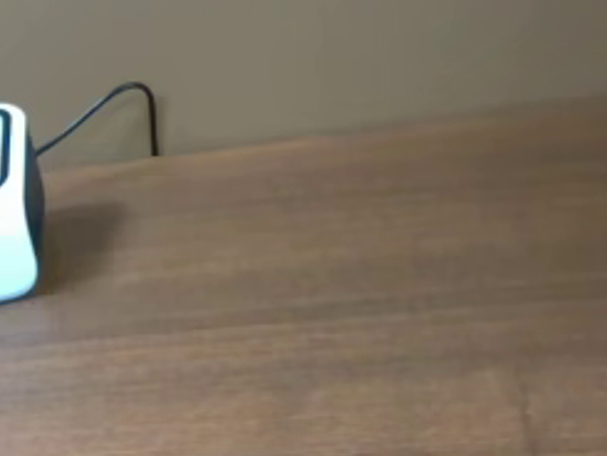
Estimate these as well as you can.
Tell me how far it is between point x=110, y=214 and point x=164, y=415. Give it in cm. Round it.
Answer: 22 centimetres
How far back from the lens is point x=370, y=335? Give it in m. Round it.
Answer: 0.42 metres
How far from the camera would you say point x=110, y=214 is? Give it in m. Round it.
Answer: 0.57 metres
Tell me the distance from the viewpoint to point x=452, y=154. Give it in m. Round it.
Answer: 0.58 metres
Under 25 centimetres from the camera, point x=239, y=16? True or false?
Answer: false
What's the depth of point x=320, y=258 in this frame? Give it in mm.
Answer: 483 millimetres
